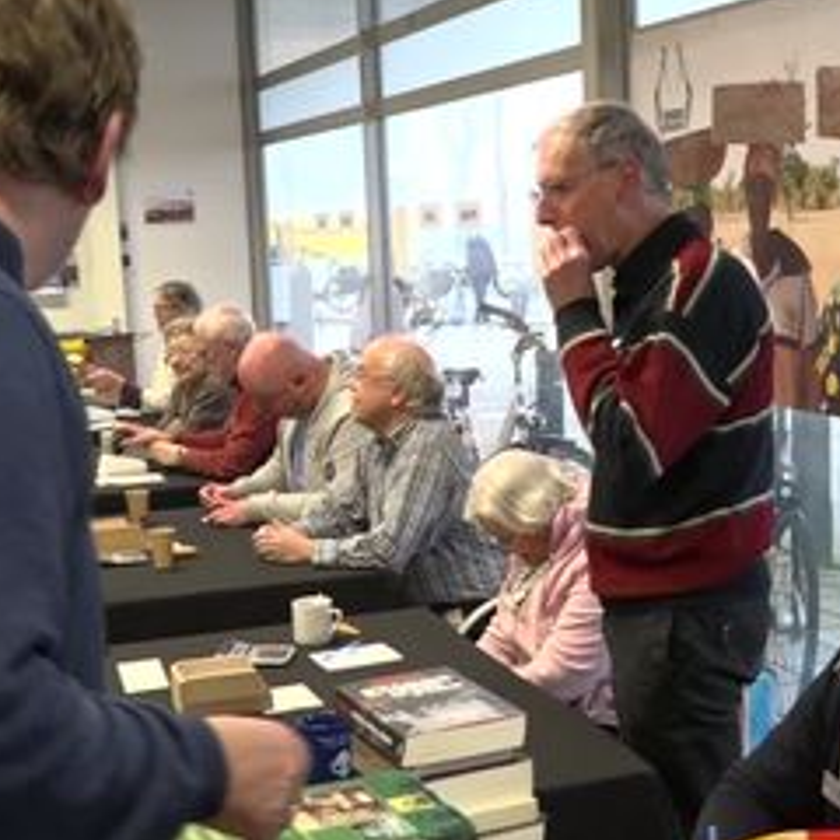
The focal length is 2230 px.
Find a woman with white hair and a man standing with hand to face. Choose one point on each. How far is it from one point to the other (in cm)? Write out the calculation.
Woman with white hair: pixel (817, 719), depth ~ 270.6 cm
Man standing with hand to face: pixel (663, 439), depth ~ 326.2 cm
Gap in the image plane ~ 39.1 cm
Depth gap = 326.2 - 270.6 = 55.6 cm
Straight-line distance = sqrt(gap in the image plane**2 + depth gap**2) = sqrt(39.1**2 + 55.6**2) = 68.0 cm
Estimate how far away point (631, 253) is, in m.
3.39
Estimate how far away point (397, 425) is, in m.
4.56
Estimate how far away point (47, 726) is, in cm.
185.1
